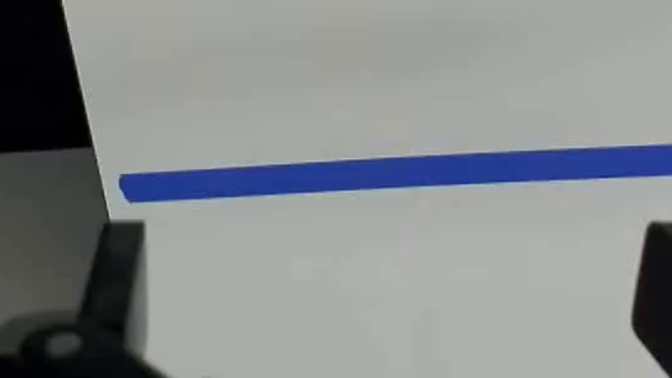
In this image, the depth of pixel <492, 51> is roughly 58 centimeters.
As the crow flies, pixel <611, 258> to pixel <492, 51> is 18 centimeters.
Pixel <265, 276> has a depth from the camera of 67 centimeters.
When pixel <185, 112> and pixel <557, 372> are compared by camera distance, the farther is pixel <557, 372>.
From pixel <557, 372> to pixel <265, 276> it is 23 centimeters.
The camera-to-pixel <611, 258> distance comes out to 66 centimeters.
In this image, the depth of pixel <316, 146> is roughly 61 centimeters.
